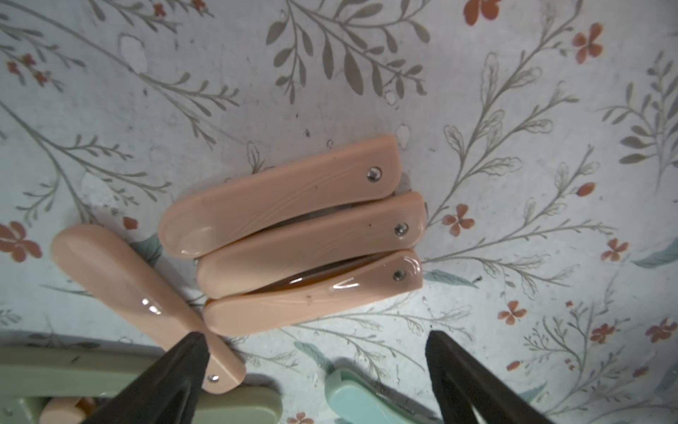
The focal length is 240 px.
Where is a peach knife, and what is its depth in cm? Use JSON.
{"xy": [93, 255], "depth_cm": 9.5}
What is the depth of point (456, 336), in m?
0.13
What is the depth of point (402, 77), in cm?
8.9
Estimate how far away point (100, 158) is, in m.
0.09
